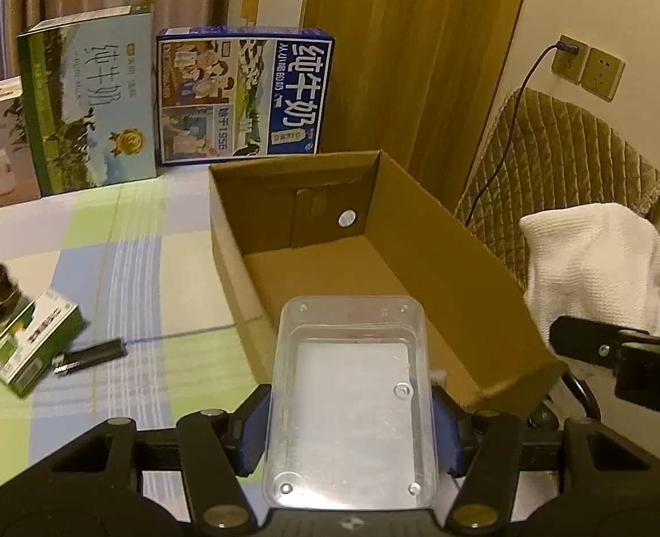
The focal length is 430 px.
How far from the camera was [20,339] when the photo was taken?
339 mm

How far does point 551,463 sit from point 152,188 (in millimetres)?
646

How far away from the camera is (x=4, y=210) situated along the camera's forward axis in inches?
20.90

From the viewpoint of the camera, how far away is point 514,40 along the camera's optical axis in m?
0.820

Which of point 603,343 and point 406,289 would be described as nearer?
point 603,343

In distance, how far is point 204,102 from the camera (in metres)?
0.618

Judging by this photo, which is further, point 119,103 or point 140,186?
point 140,186

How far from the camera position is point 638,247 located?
0.166 meters

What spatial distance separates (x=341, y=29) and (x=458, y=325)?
57.6 centimetres

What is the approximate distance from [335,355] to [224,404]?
0.263 metres

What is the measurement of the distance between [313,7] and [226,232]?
520 millimetres

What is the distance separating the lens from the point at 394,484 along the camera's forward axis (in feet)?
0.345

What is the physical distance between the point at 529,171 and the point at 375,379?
2.637 ft

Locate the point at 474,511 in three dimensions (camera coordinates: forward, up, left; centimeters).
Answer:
(5.8, -3.9, -2.3)

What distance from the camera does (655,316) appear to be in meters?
0.152

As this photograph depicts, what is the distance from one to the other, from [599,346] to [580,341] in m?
0.010

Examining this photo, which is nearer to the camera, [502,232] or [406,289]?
[406,289]

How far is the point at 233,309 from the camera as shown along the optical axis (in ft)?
1.373

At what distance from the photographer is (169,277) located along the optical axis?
47.6 centimetres

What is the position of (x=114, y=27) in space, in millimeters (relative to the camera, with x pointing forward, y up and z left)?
(455, 326, 293)

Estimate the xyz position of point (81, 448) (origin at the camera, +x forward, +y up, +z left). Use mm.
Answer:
(75, -38, 55)

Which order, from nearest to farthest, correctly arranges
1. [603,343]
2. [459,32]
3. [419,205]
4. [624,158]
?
1. [603,343]
2. [419,205]
3. [624,158]
4. [459,32]

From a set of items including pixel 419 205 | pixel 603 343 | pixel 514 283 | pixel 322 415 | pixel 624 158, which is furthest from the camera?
pixel 624 158
